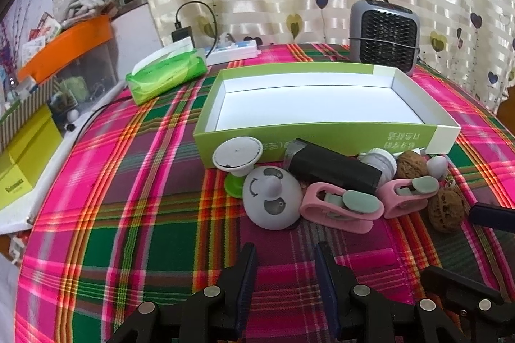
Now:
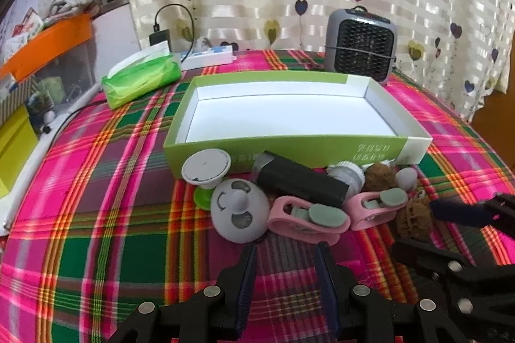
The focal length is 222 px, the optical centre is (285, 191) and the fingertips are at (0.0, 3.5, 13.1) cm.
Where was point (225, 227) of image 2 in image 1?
[257, 214]
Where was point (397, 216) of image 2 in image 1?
[429, 204]
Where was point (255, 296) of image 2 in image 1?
[285, 285]
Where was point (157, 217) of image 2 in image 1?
[187, 206]
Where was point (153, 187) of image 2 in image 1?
[182, 177]
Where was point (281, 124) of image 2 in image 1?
[310, 114]
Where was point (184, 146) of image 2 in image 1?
[214, 134]
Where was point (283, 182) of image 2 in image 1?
[316, 169]
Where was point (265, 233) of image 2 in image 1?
[298, 220]
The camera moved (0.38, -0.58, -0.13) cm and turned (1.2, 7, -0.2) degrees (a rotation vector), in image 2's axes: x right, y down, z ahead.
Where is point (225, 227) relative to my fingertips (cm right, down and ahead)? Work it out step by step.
In image 1: (257, 214)
Lens distortion: small
Corrected for the turn = (257, 214) rotated by (-1.2, -7, 0.2) degrees = (229, 219)
Shift in y = 219 - 227 = -8 px, too small to triangulate
Estimated depth ≈ 12.7 cm
Right of the camera ≈ -3.6 cm
Down from the camera ≈ 2.1 cm
From the fingertips = (right, down, depth) - fingertips = (-3.6, 2.1, 12.7) - (0.0, 3.5, 13.1) = (-3.6, -1.4, -0.4) cm
Between the fingers? maybe
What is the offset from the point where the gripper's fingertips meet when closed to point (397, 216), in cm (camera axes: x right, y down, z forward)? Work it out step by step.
In image 1: (429, 204)
Lens distortion: too large to triangulate
Estimated depth ≈ 14.7 cm
Right of the camera ≈ 8.2 cm
Down from the camera ≈ 1.8 cm
From the fingertips = (right, down, depth) - fingertips = (8.2, 1.8, 14.7) - (0.0, 3.5, 13.1) = (8.2, -1.7, 1.6) cm
Between the fingers? no
